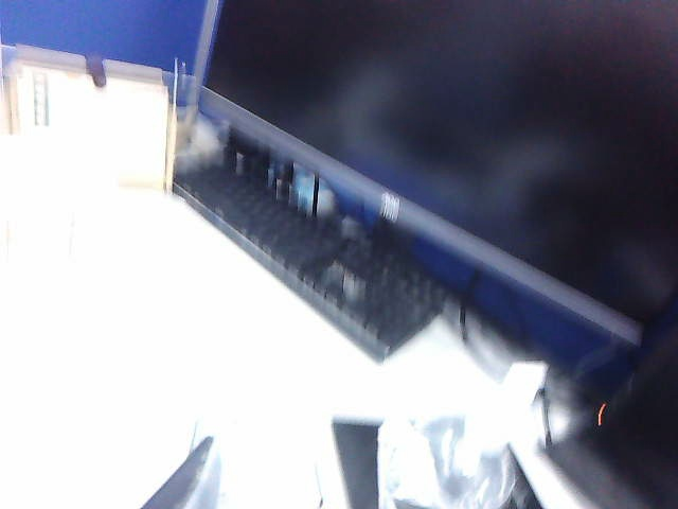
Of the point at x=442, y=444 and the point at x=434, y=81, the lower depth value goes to the point at x=442, y=444.
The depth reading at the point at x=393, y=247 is 27.4 inches.
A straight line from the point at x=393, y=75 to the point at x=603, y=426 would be 17.7 inches long.
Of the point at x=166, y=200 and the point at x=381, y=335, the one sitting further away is the point at x=166, y=200.
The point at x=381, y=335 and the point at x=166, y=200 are 14.4 inches apart.
